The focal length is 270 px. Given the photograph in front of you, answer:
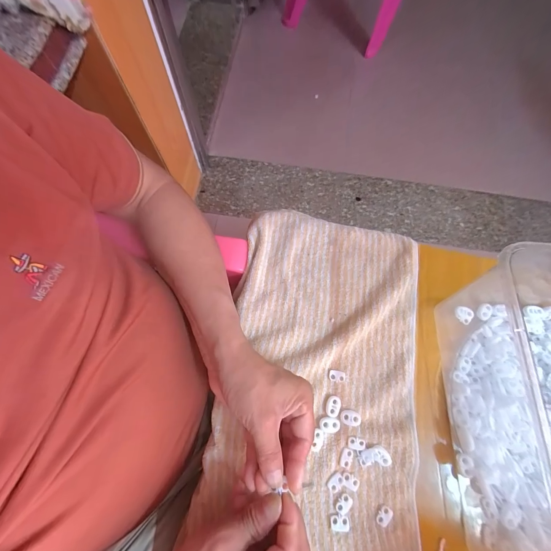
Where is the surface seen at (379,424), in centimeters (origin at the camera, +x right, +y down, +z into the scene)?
(11.7, 16.8, 30.3)

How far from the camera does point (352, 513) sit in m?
0.278

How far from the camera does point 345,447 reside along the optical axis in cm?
29.5

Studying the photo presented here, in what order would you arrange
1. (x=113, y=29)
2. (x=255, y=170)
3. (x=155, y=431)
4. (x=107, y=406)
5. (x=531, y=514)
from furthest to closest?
(x=255, y=170) > (x=113, y=29) > (x=531, y=514) > (x=155, y=431) > (x=107, y=406)

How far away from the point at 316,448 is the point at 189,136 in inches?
32.97

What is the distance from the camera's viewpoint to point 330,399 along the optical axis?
0.307m

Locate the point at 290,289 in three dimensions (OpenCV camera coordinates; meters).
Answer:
(0.020, 0.019, 0.350)

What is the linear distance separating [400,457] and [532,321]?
0.773 feet

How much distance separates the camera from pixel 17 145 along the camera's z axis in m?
0.173

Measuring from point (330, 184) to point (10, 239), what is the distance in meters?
0.965

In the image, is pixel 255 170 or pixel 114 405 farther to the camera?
pixel 255 170

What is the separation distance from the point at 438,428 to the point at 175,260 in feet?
1.179

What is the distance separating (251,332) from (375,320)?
6.07 inches

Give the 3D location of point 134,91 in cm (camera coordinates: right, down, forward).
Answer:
(-27.3, -35.7, 52.1)

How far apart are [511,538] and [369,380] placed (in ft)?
0.604

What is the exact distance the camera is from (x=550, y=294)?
1.158 feet

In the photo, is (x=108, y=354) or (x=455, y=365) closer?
(x=108, y=354)

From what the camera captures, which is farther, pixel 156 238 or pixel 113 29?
pixel 113 29

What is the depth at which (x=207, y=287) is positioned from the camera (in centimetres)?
28.0

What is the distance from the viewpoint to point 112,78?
452 mm

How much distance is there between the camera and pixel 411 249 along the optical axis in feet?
1.200

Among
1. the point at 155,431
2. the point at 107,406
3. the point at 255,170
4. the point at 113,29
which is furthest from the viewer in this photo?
the point at 255,170

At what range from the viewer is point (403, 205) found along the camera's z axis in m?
1.015
